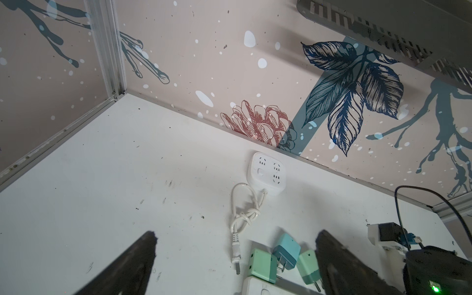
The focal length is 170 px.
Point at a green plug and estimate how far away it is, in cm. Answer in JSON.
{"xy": [263, 261], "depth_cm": 29.6}
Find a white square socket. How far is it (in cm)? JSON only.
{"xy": [266, 170], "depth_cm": 43.1}
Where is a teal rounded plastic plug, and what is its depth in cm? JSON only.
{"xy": [307, 264], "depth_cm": 31.7}
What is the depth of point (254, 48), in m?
0.41
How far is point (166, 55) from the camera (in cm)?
45.7
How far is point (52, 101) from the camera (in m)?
0.37
